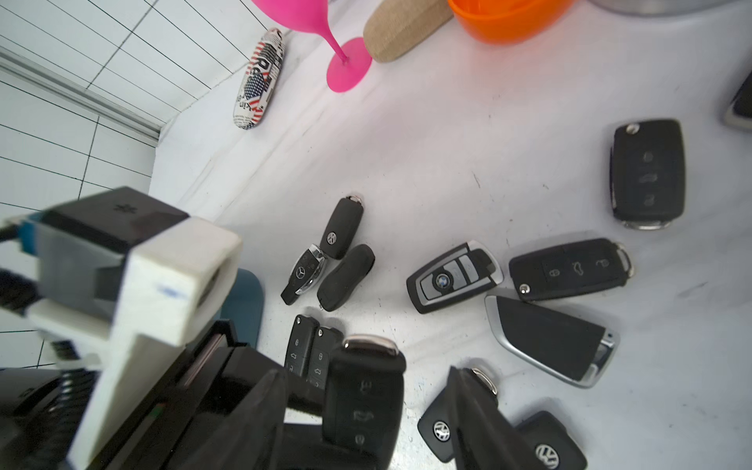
Prompt: Is it correct to say that the black VW key at pixel 327,337 sits nearer to the camera than the silver-trimmed car key at pixel 565,345?
Response: no

Prompt: If the screen darkens row by row starting at the top, which of the black car key at pixel 648,177 or the black fob at pixel 346,276 goes dark first?
Response: the black car key

Prompt: If x-coordinates increased from the right edge toward the left edge, would the silver-trimmed car key at pixel 565,345 have a higher x-coordinate than the black fob at pixel 346,276?
Response: no

Prompt: Which side of the black car key at pixel 648,177, right or left from the camera's view, can a gripper come in from sideways with no risk of bumping the black fob at pixel 346,276?
Response: right

Prompt: In a horizontally flipped copy of this photo, which side of the black VW key at pixel 327,337 would the silver-trimmed car key at pixel 565,345 be on: left or right?
Response: left

Prompt: After mirroring the image horizontally, which of the two has the smaller x coordinate, the black car key at pixel 648,177 or the black VW key at pixel 327,337?
Response: the black car key

